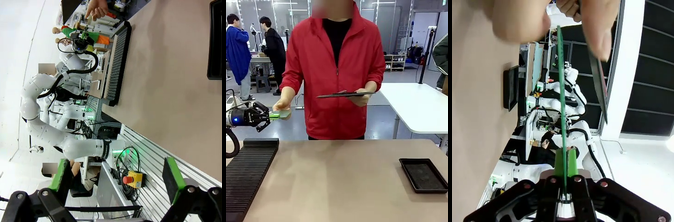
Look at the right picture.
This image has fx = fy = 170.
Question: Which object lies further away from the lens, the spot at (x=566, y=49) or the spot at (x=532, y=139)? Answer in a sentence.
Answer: I'd go with the spot at (x=566, y=49).

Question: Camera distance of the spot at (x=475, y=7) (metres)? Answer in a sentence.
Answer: I'd say 0.32 m.

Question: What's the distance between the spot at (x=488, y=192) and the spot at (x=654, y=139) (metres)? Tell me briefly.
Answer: Approximately 6.12 m.

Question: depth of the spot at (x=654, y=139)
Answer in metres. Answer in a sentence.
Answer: It's roughly 5.55 m from the lens.

